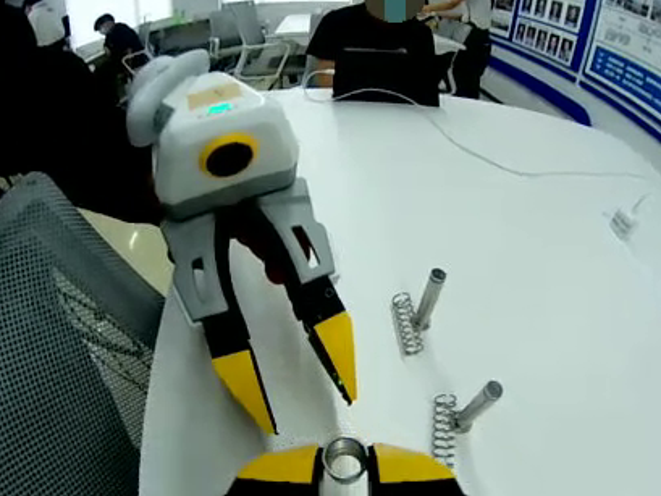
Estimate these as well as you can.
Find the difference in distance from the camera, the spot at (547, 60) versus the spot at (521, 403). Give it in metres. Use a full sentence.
The extra depth of the spot at (547, 60) over the spot at (521, 403) is 2.128 meters.

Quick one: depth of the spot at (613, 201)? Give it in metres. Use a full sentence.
The camera sees the spot at (613, 201) at a depth of 0.452 meters.

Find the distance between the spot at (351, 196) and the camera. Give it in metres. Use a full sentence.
The depth at the spot at (351, 196) is 0.395 meters.

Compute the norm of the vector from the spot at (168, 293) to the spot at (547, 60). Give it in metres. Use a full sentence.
A string stretched from the spot at (168, 293) to the spot at (547, 60) would measure 3.470 meters.

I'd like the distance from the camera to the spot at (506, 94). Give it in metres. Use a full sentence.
The image puts the spot at (506, 94) at a depth of 3.118 meters.

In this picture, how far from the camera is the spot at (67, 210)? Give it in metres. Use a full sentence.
The image puts the spot at (67, 210) at a depth of 0.197 meters.

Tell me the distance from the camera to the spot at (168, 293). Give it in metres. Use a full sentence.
In this image, the depth of the spot at (168, 293) is roughly 0.282 meters.

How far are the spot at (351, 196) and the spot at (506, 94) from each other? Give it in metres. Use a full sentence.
Taking depth into account, the spot at (351, 196) and the spot at (506, 94) are 3.707 meters apart.

